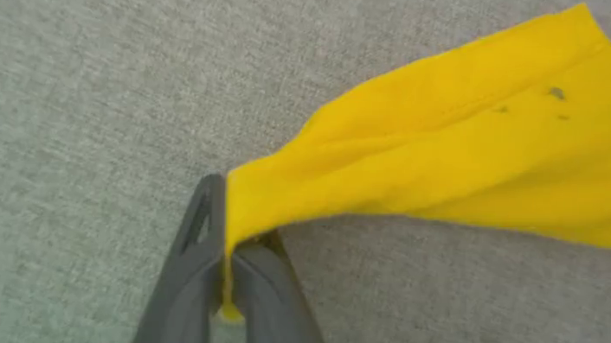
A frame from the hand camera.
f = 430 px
Let me know the depth of the yellow garment at x=513, y=153. In centimetres, please.
10.4
How long would a straight line from the spot at x=78, y=53 to the spot at x=440, y=250 be in centimetres?
10.0
How far is the yellow garment at x=513, y=153 located from the spot at x=537, y=218 in centimetres?
1.8
